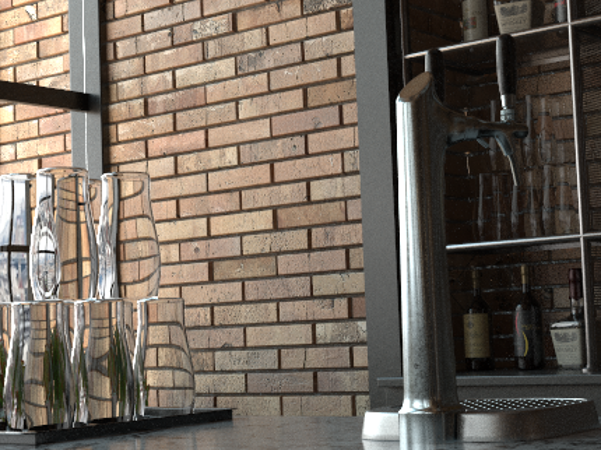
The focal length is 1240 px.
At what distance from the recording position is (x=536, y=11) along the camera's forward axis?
3.48 metres

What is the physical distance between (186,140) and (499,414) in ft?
9.18

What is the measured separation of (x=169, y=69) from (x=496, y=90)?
3.72ft

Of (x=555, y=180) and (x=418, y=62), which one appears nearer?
(x=555, y=180)

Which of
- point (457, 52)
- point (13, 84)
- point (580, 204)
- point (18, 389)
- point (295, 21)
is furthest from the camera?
point (13, 84)

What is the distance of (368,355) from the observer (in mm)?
3612

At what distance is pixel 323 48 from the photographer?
3.78m

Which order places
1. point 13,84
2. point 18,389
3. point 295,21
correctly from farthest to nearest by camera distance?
point 13,84 > point 295,21 > point 18,389

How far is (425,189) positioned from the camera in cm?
154

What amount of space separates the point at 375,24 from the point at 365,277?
29.2 inches

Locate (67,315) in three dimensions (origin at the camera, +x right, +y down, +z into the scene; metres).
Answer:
(-0.38, 0.15, 2.10)

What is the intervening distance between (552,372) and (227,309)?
3.94 ft

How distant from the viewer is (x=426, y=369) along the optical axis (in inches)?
60.0

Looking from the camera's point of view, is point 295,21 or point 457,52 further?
point 295,21

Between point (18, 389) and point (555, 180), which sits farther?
point (555, 180)

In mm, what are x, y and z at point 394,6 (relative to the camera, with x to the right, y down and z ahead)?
(278, -646, 3654)

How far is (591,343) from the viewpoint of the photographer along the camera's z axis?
318cm

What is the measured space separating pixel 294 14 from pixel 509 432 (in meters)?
2.58

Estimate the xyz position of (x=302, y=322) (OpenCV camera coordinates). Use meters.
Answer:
(0.01, 0.30, 3.82)

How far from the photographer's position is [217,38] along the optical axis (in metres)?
4.12

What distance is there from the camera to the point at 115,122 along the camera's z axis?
442 centimetres

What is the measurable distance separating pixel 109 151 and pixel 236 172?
62 cm

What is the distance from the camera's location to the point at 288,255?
385cm
